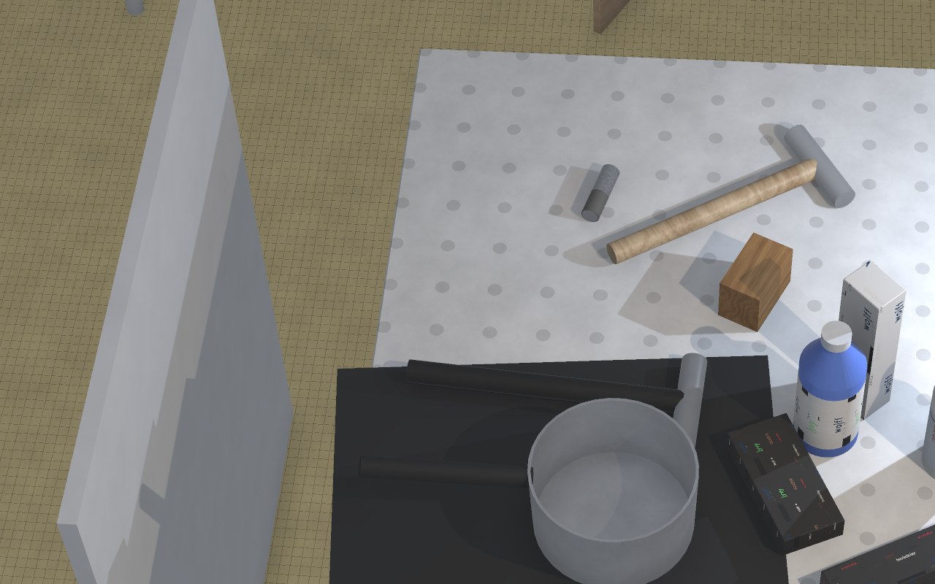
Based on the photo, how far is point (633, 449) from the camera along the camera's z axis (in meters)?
2.545

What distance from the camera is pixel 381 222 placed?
12.483 feet

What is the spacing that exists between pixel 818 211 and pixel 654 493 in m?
0.418

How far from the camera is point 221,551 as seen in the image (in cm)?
311.9

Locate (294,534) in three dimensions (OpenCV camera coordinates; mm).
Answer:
(-245, 343, 3472)

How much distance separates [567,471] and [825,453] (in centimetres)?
26.8

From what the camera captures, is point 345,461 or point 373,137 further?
point 373,137

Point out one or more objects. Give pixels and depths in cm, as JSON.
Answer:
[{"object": "block", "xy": [754, 282], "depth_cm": 261.3}, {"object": "battery", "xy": [600, 193], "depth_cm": 274.5}]

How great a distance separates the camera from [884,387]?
2.548m

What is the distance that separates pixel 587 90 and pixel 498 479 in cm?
61.4

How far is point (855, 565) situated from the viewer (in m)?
2.423

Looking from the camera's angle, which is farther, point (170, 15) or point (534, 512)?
point (170, 15)

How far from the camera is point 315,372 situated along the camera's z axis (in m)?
3.639

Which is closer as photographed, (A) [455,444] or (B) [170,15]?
(A) [455,444]

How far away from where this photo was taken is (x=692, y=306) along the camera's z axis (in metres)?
2.669

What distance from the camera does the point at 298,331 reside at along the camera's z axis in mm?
3686

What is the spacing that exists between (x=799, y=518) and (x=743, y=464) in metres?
0.084

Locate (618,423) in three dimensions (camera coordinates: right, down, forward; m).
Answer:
(0.154, 0.134, 2.514)
